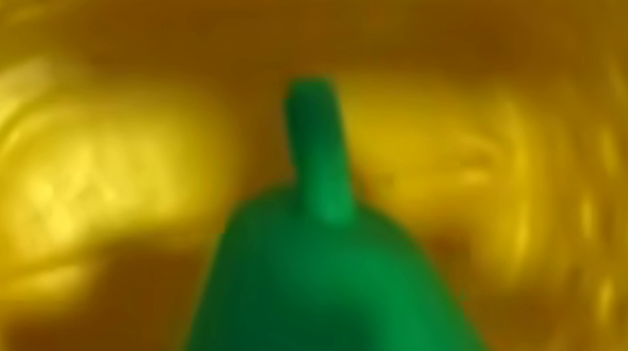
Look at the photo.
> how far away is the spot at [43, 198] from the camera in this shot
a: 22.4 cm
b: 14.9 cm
a
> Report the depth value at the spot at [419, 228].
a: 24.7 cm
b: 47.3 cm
a
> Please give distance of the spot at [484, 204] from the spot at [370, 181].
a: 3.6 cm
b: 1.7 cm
a
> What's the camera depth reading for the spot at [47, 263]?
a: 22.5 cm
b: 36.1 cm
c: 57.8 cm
a
